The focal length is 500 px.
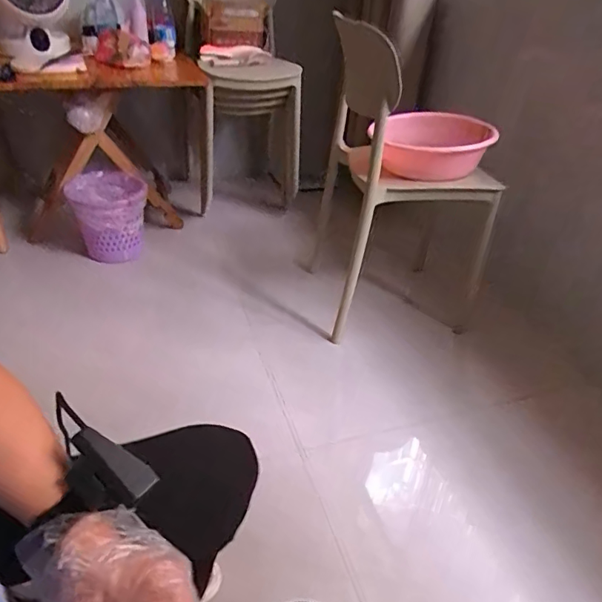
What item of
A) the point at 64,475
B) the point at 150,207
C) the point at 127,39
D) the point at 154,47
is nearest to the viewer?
the point at 64,475

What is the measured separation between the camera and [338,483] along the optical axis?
3.443 ft

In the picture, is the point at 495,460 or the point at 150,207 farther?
the point at 150,207

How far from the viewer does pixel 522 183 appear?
47.97 inches

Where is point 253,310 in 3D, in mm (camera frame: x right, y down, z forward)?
(-135, 26, 1412)

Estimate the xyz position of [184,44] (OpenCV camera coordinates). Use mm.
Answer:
(-382, -840, 1633)

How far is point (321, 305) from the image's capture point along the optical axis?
1363mm

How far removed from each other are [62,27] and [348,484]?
1524 mm

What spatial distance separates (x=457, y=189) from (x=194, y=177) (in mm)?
1050

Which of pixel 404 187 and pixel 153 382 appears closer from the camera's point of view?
pixel 404 187

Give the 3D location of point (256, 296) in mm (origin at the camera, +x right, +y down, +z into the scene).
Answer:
(-127, -14, 1432)

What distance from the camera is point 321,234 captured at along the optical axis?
1.691 meters

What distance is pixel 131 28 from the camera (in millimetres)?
1537

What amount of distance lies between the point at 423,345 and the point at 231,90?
1000 millimetres

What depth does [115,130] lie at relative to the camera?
6.040ft

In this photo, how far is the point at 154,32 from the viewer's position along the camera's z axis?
1585mm

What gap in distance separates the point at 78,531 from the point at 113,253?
1.264 m

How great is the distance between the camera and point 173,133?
1836 mm

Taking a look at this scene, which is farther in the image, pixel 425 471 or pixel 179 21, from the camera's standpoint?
pixel 179 21

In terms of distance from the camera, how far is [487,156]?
4.180 ft

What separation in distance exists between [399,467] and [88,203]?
1085 mm

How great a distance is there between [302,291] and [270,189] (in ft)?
2.164

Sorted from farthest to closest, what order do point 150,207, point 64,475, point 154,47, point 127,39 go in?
point 150,207
point 154,47
point 127,39
point 64,475
